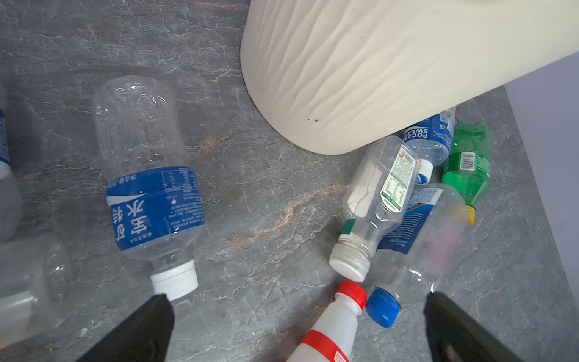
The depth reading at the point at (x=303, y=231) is 11.7 inches.
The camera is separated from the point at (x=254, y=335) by 9.9 inches.
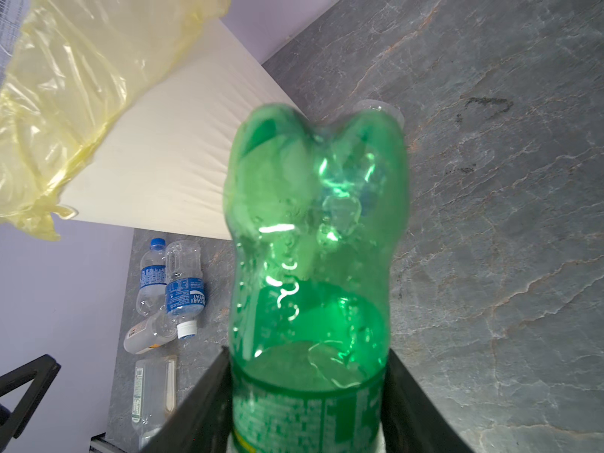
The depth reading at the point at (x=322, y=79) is 16.3 inches.
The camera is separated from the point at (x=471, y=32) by 11.2 inches.
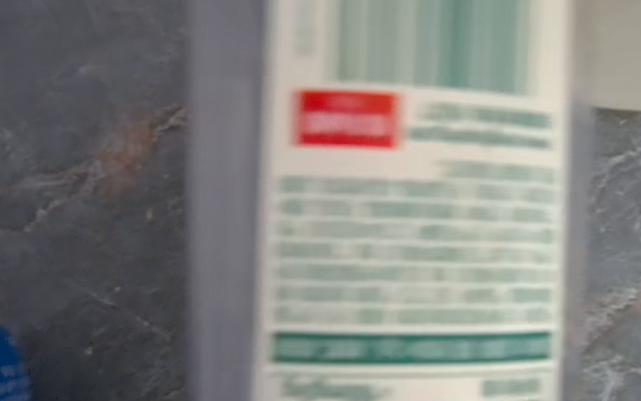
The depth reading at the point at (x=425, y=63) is 2.5 inches.
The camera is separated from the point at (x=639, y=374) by 5.0 inches.
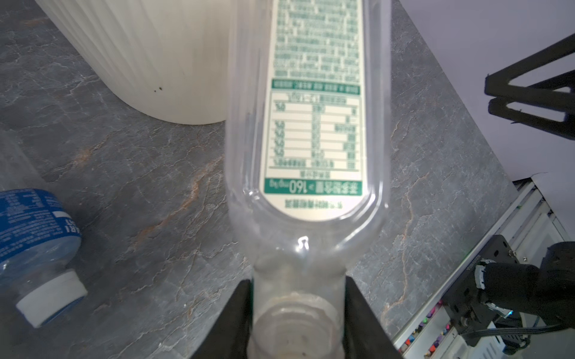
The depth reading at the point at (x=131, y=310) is 7.5 inches.
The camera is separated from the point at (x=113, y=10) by 4.8 inches.
